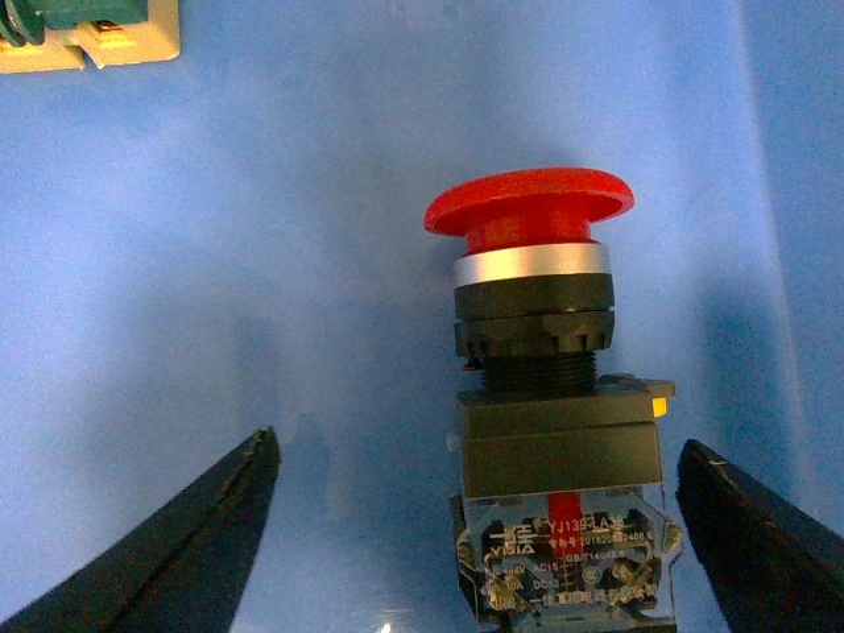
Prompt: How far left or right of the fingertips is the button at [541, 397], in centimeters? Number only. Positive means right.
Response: 1

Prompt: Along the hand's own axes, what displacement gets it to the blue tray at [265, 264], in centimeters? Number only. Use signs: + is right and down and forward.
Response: (-4, -2, 3)

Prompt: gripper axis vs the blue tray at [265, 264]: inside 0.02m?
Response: nope

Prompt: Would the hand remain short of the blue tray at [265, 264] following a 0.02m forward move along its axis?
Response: yep

